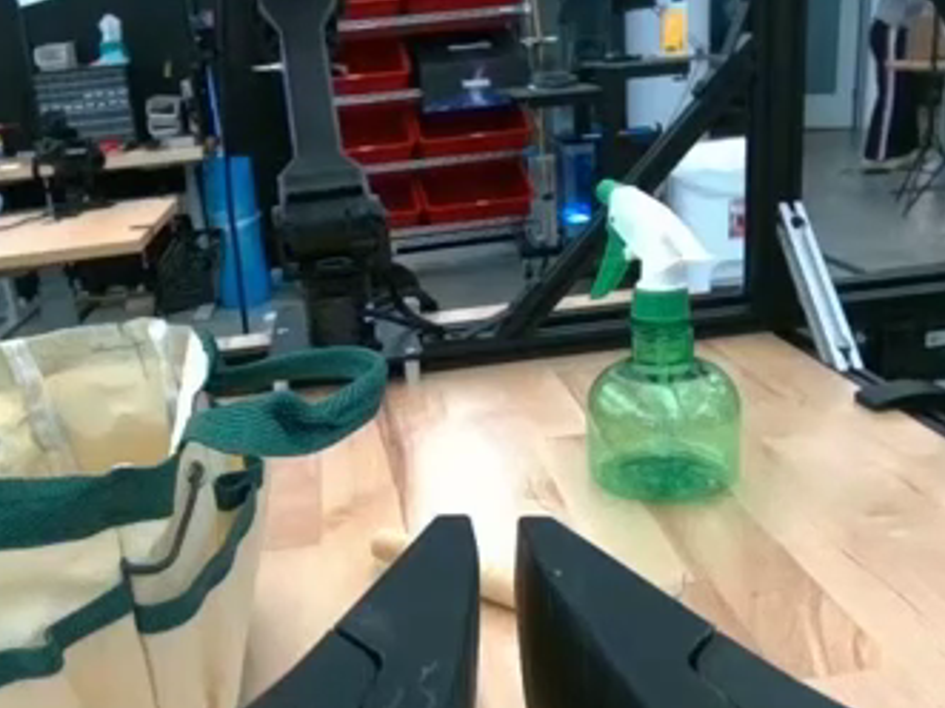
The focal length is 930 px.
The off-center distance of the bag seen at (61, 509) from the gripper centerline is 109 millimeters to the left.
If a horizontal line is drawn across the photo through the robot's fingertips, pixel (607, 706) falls below it.
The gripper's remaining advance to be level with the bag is 134 millimeters.
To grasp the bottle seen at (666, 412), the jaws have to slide right.
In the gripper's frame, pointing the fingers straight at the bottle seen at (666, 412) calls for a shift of 123 millimeters to the right and 118 millimeters down.
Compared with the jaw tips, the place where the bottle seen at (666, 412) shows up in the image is higher.
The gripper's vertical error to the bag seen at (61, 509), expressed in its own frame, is 60 millimeters down.
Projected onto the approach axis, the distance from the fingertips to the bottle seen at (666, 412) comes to 370 millimeters.
